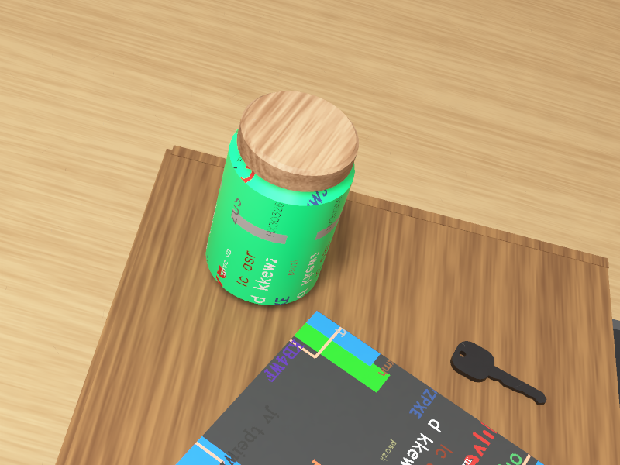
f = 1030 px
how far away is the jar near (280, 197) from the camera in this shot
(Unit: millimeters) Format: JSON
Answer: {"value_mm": 490}
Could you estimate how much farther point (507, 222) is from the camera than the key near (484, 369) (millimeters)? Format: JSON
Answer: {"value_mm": 548}
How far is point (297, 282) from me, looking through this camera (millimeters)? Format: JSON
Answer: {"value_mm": 541}
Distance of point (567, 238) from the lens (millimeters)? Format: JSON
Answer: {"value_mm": 1107}
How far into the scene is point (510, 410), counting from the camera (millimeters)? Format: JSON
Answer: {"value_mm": 545}
